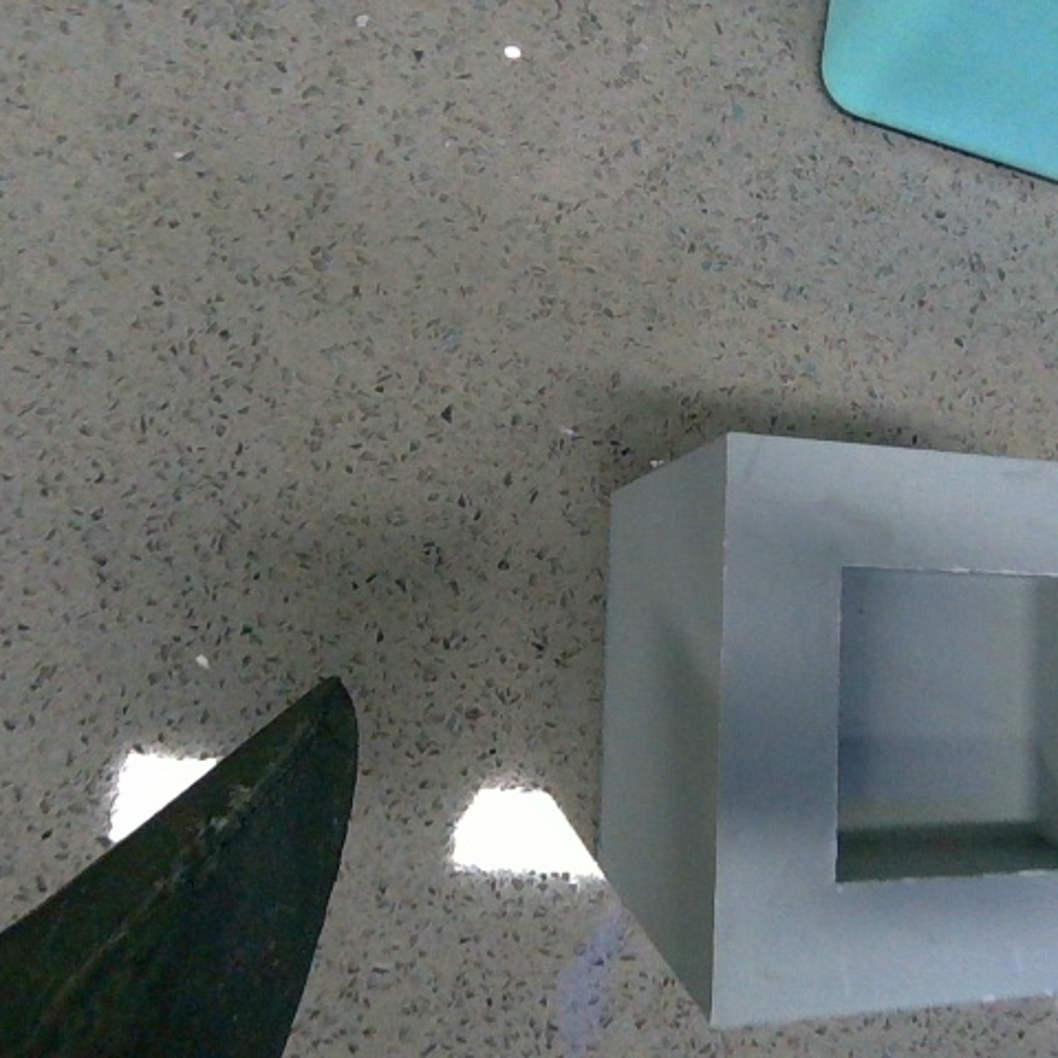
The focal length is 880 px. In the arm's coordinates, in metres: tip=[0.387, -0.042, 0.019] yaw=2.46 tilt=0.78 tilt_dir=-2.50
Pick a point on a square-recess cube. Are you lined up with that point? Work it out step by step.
Square-recess cube: pixel (858, 821)
Going straight down, the gripper lands at: (554, 721)
Offset right in the picture ≈ 0.042 m
Offset up in the picture ≈ -0.017 m
Picture right, in the arm's axes = (cos(yaw), sin(yaw)) = (cos(2.46), sin(2.46)) = (-0.777, 0.630)
Picture up, in the arm's axes = (-sin(yaw), cos(yaw)) = (-0.630, -0.777)
Move = offset right * picture right + offset up * picture up = 0.042 * (-0.777, 0.630) + (-0.017) * (-0.630, -0.777) = (-0.022, 0.040) m
Target = tip + move = (0.387, -0.042) + (-0.022, 0.040) = (0.365, -0.002) m
Length of the move = sqrt((-0.022)^2 + 0.040^2) = 0.046 m
Lined up (within 0.02 m)? 0.046 >= 0.02, so no
